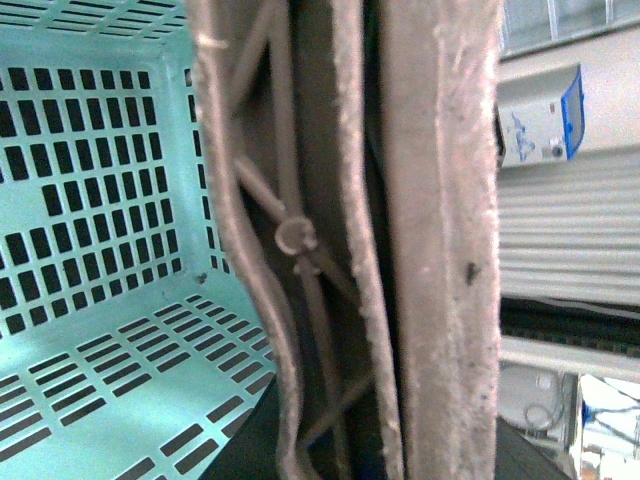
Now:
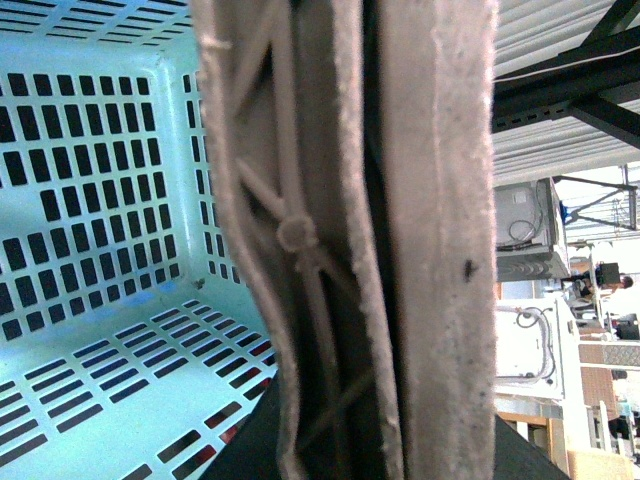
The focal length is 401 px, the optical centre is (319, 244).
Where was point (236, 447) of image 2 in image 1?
on the gripper
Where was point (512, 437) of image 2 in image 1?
on the gripper
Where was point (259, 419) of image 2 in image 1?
on the gripper
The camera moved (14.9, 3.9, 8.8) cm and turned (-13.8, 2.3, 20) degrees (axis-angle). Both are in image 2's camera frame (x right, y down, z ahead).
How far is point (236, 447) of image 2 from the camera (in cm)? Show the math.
Same point in image 1: it moves with the camera, so can't triangulate
Depth ≈ 7.1 cm
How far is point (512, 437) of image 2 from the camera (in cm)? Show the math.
Same point in image 1: it moves with the camera, so can't triangulate
Depth ≈ 7.6 cm
